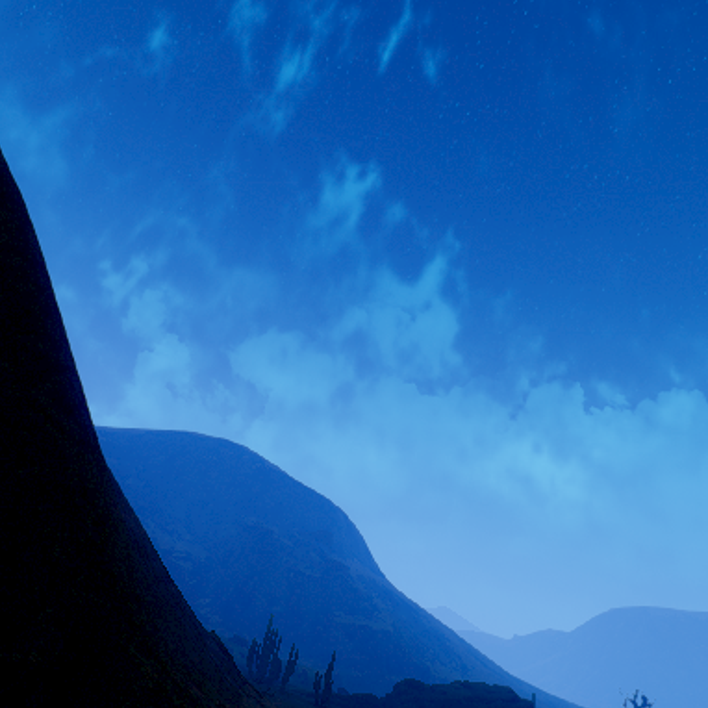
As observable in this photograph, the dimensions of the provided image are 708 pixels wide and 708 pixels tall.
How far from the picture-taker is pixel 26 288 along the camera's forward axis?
938cm

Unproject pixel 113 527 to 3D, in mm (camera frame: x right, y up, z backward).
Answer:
(-3836, -2693, -9266)

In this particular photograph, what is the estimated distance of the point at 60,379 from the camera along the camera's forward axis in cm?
875

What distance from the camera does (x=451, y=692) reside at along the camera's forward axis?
54211mm

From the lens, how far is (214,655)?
78.8ft

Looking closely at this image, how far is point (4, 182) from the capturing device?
10686 millimetres

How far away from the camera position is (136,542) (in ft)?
63.4

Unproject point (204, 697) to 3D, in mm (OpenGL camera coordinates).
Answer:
(-3340, -7415, -13244)

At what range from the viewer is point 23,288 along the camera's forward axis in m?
9.28

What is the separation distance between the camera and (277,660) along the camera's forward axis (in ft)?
187

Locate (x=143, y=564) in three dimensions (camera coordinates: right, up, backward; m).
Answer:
(-6.81, -6.61, -18.89)

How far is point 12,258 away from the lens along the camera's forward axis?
953cm
